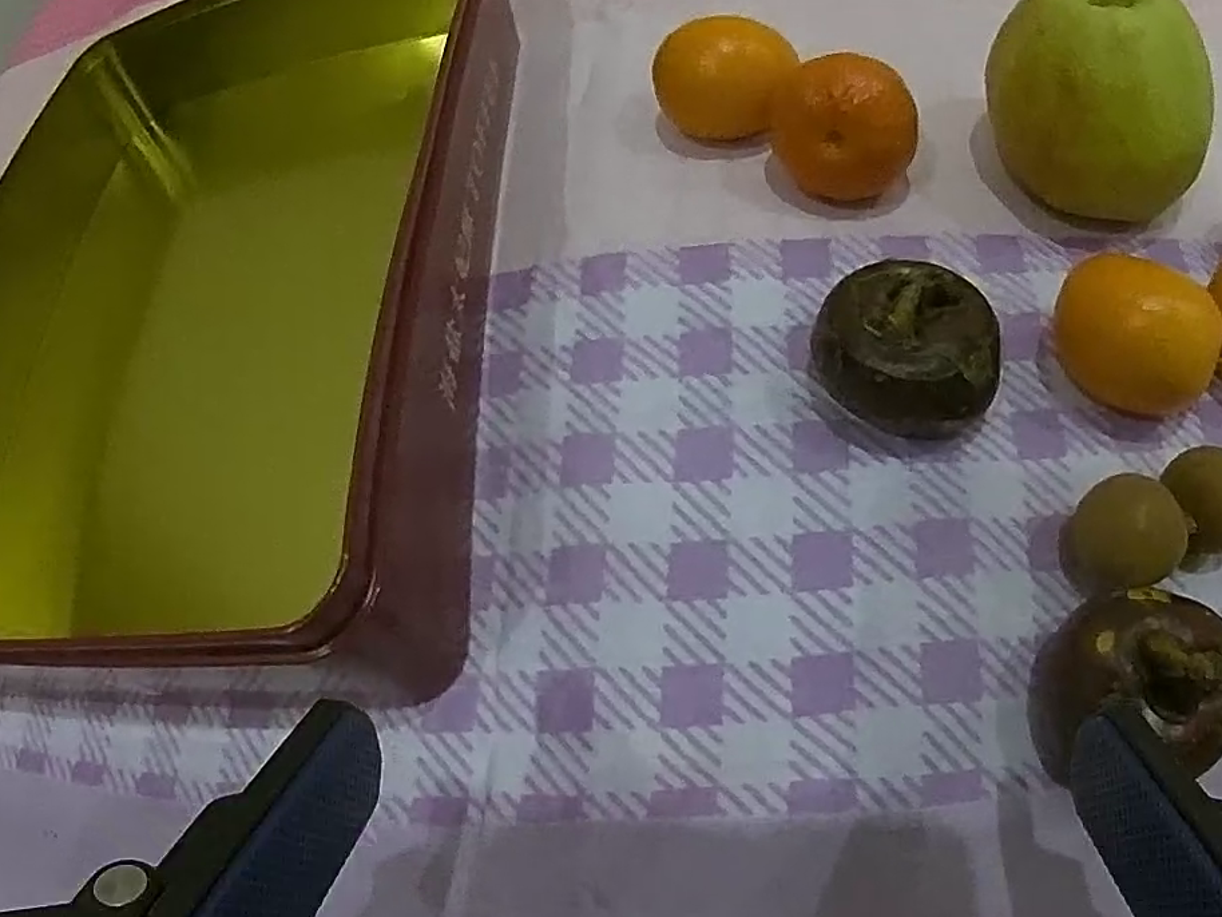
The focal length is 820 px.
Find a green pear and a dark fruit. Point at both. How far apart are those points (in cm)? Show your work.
Green pear: at (1102, 102), depth ~ 16.1 cm
Dark fruit: at (901, 344), depth ~ 15.9 cm
Difference in the image plane ~ 7.9 cm
Depth difference = 16.1 - 15.9 = 0.2 cm
Distance = sqrt(difference in the image plane**2 + depth difference**2) = sqrt(7.9**2 + 0.2**2) = 7.9 cm
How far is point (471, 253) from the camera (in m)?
0.185
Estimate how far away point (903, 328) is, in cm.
15.8
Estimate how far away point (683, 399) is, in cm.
18.2
